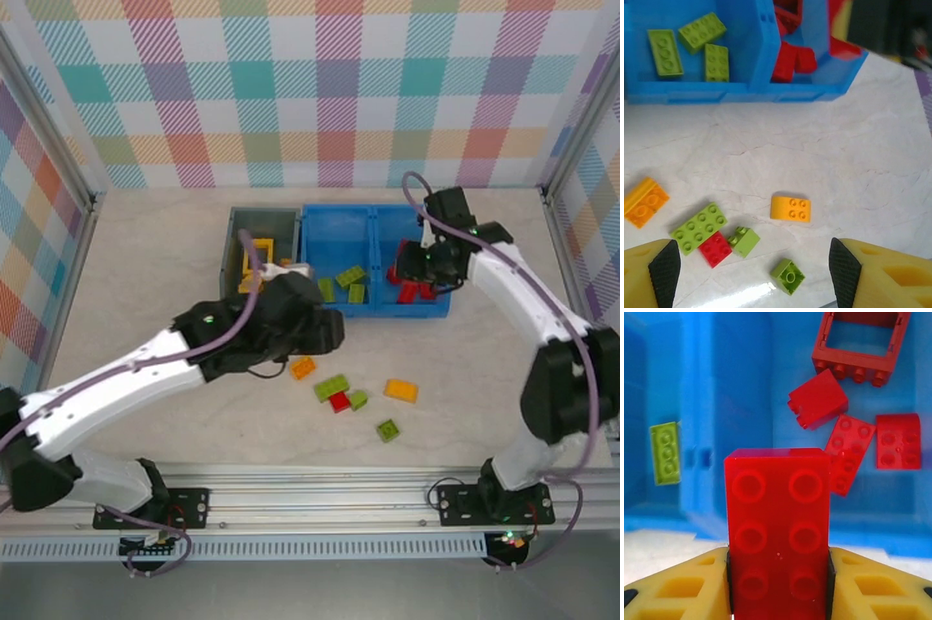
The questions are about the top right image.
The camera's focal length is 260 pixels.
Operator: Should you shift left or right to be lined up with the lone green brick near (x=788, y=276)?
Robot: right
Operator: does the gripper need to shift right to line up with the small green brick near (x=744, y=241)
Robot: no
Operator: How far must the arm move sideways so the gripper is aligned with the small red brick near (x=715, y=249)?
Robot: 4.5 cm to the left
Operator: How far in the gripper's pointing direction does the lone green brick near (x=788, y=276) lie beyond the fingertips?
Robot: 16.5 cm
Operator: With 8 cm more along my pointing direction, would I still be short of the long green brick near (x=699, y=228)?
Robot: yes
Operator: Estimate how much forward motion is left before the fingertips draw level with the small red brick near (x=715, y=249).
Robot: 15.5 cm
